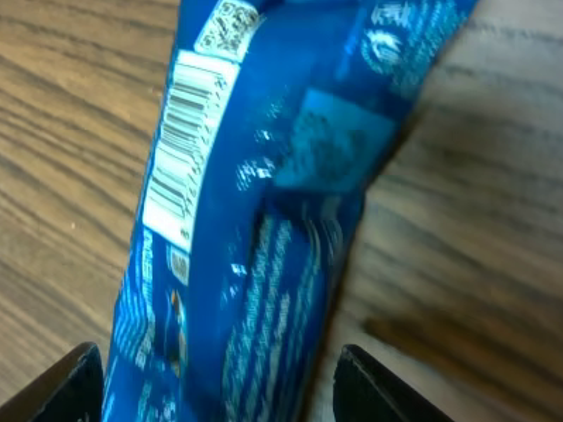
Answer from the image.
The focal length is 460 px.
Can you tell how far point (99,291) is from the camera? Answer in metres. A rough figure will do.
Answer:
approx. 0.14 meters
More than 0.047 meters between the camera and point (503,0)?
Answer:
yep
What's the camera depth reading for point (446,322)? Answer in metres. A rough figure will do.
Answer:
approx. 0.11 meters
